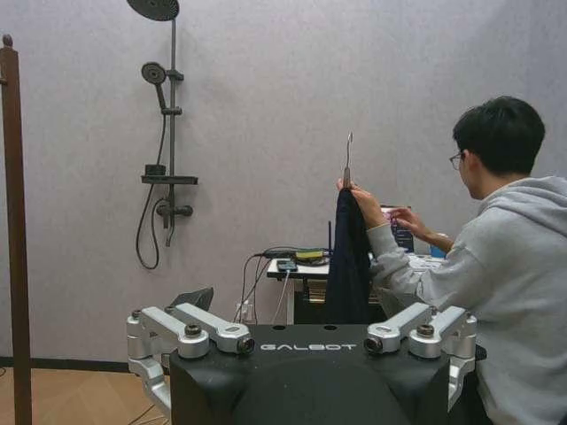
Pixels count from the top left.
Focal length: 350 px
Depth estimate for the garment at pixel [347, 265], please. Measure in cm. 83.1 cm
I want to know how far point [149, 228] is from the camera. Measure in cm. 192.4 cm
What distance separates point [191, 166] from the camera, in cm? 189.1 cm
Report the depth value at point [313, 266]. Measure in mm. 1449 mm
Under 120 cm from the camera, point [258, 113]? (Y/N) N
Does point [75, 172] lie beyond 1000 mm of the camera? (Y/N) Y
